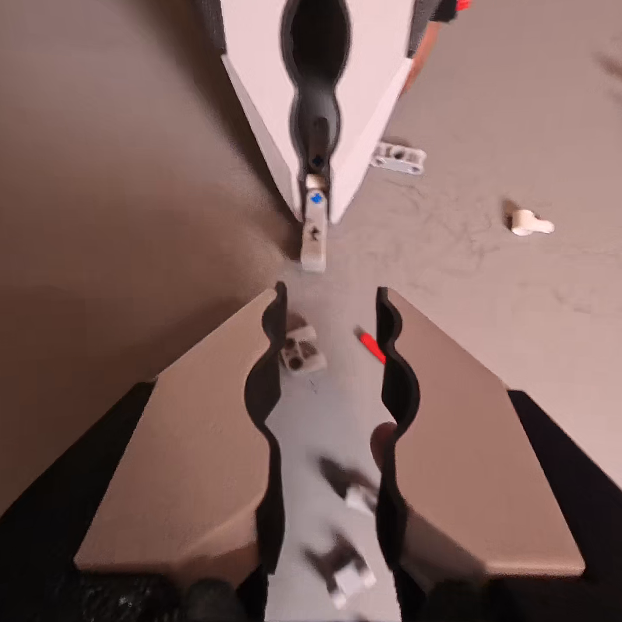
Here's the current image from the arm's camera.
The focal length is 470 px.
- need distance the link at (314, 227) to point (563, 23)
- 6.4 inches
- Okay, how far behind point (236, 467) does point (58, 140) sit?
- 5.4 inches
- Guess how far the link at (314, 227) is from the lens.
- 7.2 inches
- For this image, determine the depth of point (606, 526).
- 2.5 inches
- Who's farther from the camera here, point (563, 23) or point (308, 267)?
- point (563, 23)
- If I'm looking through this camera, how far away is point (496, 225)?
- 7.9 inches
